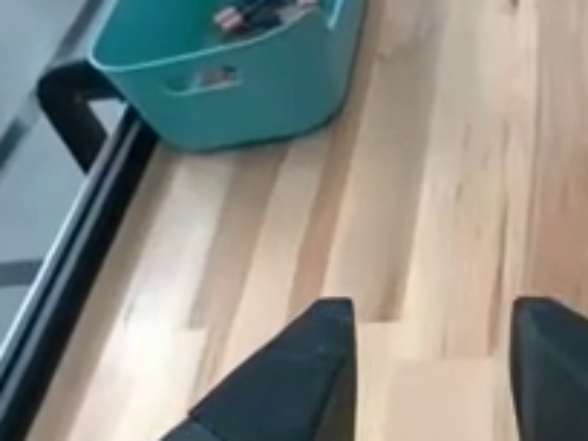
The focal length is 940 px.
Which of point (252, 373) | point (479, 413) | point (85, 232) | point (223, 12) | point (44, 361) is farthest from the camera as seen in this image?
point (223, 12)

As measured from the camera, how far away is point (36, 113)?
2656 mm

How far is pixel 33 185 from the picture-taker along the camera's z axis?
7.794ft

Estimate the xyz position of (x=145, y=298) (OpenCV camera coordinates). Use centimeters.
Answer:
(-7.7, 4.0, 49.9)

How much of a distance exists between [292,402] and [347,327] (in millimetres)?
19

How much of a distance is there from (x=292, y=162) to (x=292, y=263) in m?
0.08

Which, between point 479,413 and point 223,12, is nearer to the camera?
point 479,413

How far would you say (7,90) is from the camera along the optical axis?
2804 mm

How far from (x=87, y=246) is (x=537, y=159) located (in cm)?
25.1

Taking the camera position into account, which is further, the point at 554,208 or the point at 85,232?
the point at 85,232

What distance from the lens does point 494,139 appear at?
1.584 ft

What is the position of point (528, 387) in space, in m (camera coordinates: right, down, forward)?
(0.025, 0.017, 0.097)

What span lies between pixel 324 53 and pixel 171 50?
0.15 metres

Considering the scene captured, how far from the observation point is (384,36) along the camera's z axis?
59.0 centimetres

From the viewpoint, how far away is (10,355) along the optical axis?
48.2 cm

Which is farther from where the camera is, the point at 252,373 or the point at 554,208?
the point at 554,208

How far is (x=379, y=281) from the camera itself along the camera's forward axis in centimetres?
44.4

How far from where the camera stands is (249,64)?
1.652 feet

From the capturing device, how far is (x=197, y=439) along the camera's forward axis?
71 mm

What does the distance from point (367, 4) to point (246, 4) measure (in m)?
0.09

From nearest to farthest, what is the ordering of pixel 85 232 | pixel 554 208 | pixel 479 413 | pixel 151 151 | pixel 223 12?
pixel 479 413 < pixel 554 208 < pixel 85 232 < pixel 151 151 < pixel 223 12

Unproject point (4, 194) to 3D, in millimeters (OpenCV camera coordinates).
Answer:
(-719, -68, 2392)

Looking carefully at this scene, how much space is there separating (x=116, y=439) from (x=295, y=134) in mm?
205
